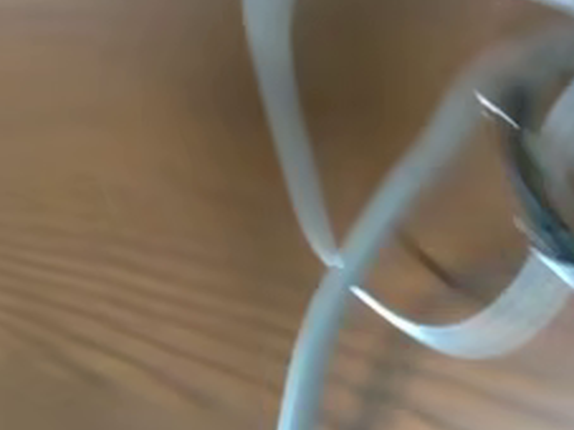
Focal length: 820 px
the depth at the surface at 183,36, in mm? 405 millimetres
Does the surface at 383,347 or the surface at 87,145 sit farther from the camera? the surface at 87,145
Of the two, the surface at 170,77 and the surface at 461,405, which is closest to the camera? the surface at 461,405
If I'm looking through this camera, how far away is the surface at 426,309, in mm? 312 millimetres
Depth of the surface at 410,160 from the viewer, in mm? 319 millimetres
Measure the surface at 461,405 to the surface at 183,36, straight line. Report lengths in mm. 220 millimetres
